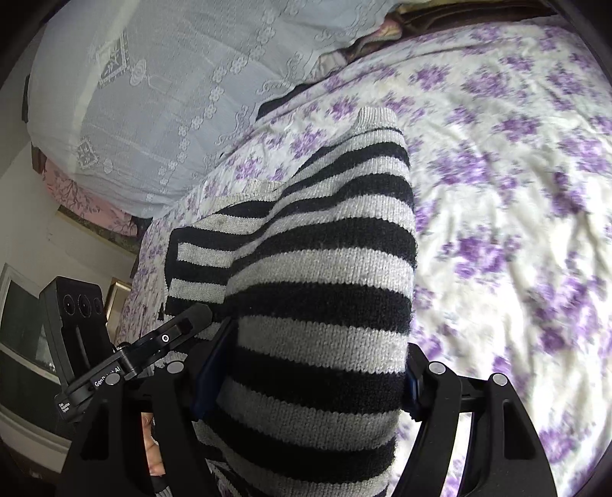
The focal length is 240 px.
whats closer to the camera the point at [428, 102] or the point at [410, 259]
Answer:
The point at [410, 259]
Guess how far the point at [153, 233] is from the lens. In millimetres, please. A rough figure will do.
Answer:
Approx. 920 millimeters
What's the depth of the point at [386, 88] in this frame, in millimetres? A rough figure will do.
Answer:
Approx. 275 millimeters
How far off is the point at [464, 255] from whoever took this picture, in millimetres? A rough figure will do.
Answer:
Approx. 150 millimeters
